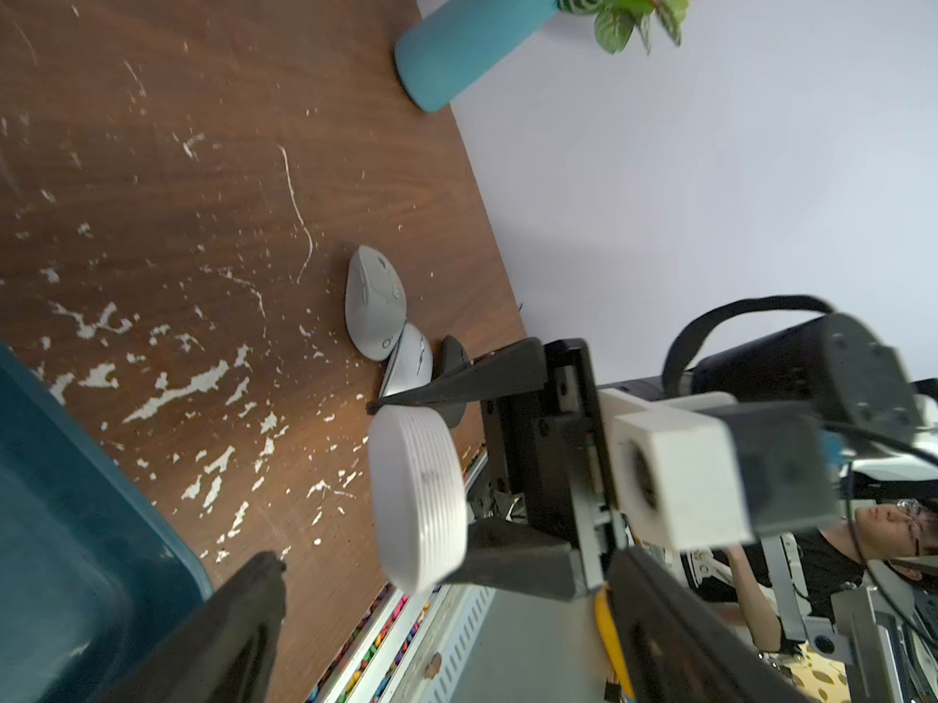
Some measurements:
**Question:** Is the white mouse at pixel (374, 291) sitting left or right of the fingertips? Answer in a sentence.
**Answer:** Measured against the claw, the white mouse at pixel (374, 291) lies left.

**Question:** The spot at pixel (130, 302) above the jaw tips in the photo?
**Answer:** Yes.

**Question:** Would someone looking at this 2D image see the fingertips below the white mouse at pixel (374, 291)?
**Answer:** Yes.

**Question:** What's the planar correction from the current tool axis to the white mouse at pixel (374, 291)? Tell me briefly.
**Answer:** You'd move 59 millimeters to the left and 35 millimeters down.

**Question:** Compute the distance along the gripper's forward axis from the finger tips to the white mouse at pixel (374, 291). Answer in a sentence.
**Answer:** To be level with the white mouse at pixel (374, 291), the gripper must still advance 288 millimeters.

